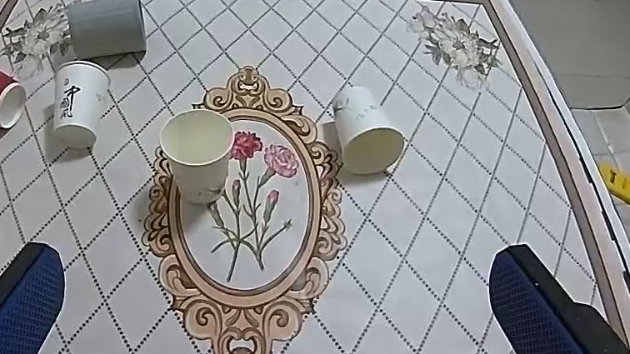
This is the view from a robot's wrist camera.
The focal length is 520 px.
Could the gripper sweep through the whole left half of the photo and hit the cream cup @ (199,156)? Yes
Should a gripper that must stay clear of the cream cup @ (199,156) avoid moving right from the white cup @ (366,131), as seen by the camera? No
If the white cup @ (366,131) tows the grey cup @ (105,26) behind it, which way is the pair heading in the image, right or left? Right
